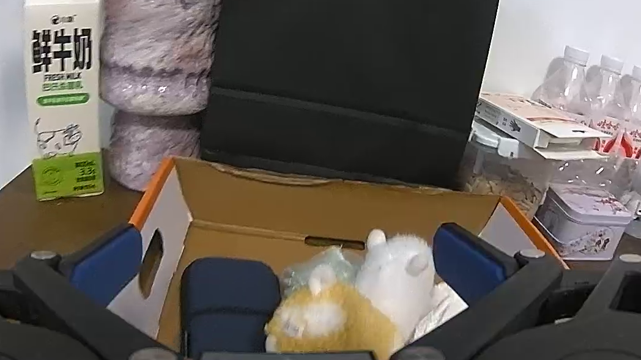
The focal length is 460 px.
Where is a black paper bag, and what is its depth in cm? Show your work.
Location: (356, 17)
Edge pixels: (220, 16), (485, 62)
Apparent size = sqrt((485 - 220)^2 + (62 - 16)^2) = 269 px
Physical size: about 25.1 cm
Distance from the camera = focal length * physical size / apparent size = 460 * 25.1 / 269 = 42.9 cm
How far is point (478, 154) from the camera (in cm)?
43.3
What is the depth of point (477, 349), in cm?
6.2
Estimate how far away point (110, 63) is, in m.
0.41
